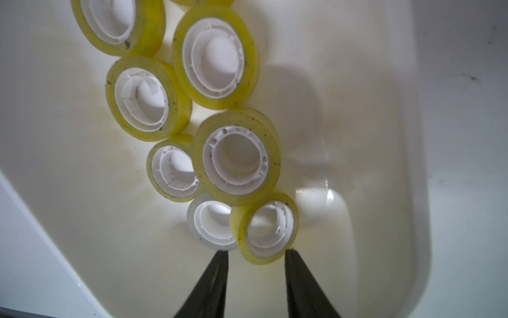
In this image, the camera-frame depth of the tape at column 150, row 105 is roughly 12 centimeters.
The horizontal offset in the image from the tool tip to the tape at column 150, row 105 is 7 centimeters left.
